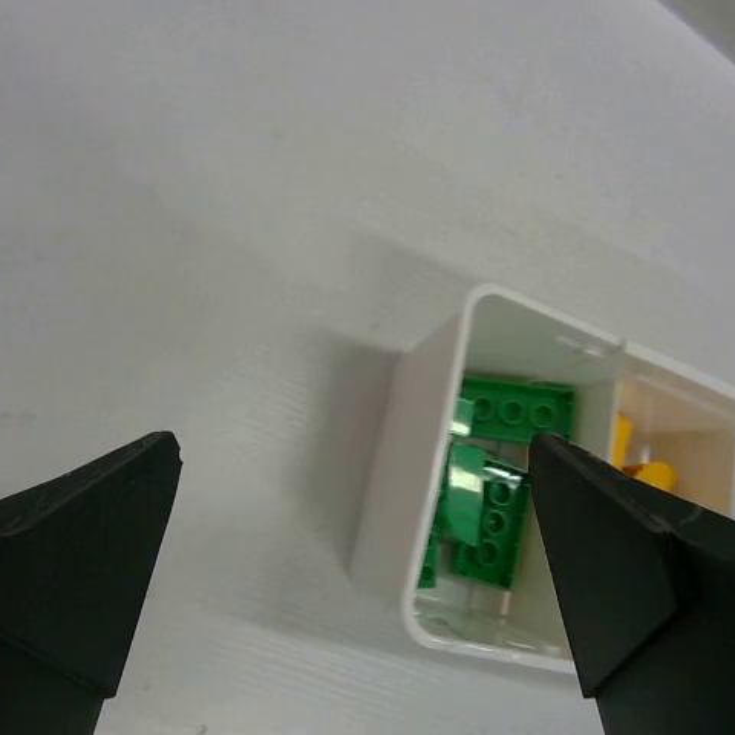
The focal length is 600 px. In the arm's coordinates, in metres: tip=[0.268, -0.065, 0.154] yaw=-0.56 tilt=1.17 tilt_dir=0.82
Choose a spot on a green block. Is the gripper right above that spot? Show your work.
Green block: at (513, 412)
Where the gripper would land: (244, 480)
Offset right in the picture: about 0.137 m
Offset up in the picture: about 0.036 m
Picture right, in the arm's axes = (cos(yaw), sin(yaw)) = (cos(-0.56), sin(-0.56)) = (0.847, -0.531)
Picture up, in the arm's axes = (-sin(yaw), cos(yaw)) = (0.531, 0.847)
Move = offset right * picture right + offset up * picture up = 0.137 * (0.847, -0.531) + 0.036 * (0.531, 0.847) = (0.135, -0.042) m
Target = tip + move = (0.268, -0.065) + (0.135, -0.042) = (0.403, -0.107) m
Length of the move = sqrt(0.135^2 + (-0.042)^2) = 0.141 m
Lined up (within 0.02 m)? 0.141 >= 0.02, so no
